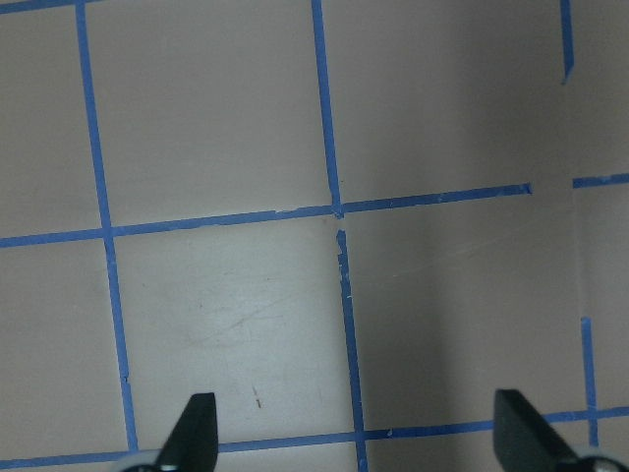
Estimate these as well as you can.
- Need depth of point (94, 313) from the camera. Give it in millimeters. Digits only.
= 477
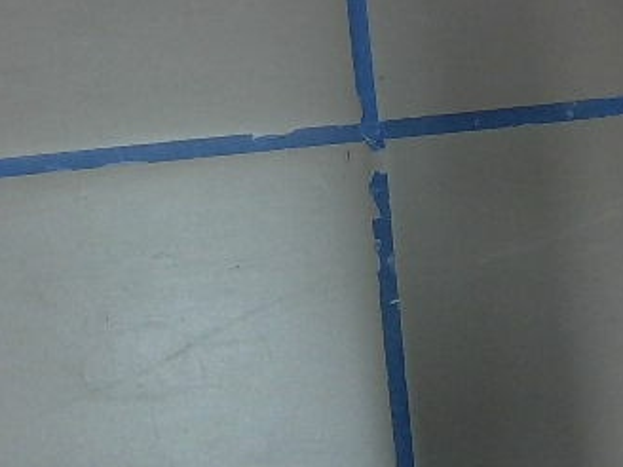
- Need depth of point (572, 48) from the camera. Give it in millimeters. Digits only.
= 449
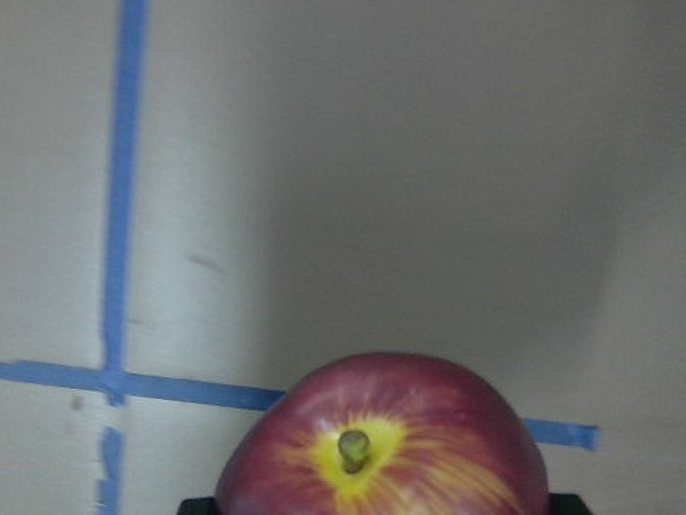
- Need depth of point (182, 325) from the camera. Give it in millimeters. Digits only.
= 260
